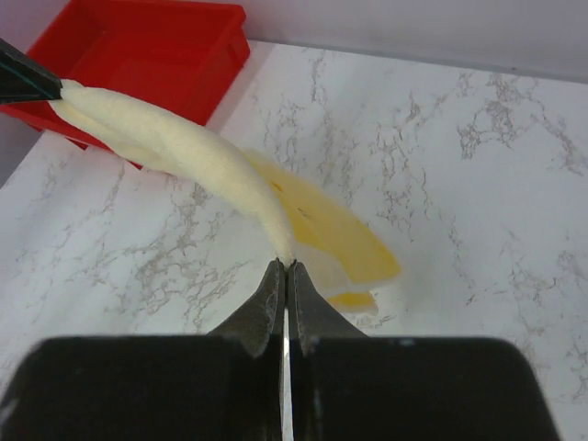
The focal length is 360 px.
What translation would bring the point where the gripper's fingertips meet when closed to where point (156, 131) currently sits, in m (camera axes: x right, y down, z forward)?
(-0.064, -0.064, 0.024)

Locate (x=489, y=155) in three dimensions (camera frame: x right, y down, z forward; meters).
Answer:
(0.232, -0.077, 0.420)

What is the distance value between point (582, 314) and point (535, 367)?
6.8cm

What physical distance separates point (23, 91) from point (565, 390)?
0.49m

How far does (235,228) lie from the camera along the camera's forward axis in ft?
1.57

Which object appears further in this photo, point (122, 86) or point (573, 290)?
point (122, 86)

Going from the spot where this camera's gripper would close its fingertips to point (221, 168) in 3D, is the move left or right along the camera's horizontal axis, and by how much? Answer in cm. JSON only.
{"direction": "left", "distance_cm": 3.0}

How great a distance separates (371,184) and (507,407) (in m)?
0.43

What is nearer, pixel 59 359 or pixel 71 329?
pixel 59 359

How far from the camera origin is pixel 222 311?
17.17 inches

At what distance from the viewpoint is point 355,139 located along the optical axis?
483 mm

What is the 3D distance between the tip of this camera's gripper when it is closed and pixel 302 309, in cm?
5.4

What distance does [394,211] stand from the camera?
1.396 ft

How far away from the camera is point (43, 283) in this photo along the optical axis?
0.54 m

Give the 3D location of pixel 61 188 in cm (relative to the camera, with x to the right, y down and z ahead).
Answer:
(-39.8, -5.6, 61.2)

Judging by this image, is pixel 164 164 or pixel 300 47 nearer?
pixel 164 164

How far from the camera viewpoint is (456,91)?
18.42 inches

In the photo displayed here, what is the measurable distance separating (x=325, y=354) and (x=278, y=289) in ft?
0.25

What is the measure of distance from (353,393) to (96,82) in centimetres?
83.2

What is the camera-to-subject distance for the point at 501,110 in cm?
43.9

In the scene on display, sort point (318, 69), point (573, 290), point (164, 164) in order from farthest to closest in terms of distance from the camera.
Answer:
point (318, 69), point (573, 290), point (164, 164)

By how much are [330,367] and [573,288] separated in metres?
0.41

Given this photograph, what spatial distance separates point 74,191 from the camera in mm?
600

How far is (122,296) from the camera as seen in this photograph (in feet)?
1.60

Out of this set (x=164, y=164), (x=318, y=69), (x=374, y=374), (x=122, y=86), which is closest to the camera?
(x=374, y=374)

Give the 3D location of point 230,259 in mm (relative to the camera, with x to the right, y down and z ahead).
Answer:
(-80, 49, 462)

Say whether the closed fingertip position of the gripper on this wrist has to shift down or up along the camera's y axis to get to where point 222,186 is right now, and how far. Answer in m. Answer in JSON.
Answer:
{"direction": "up", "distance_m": 0.036}
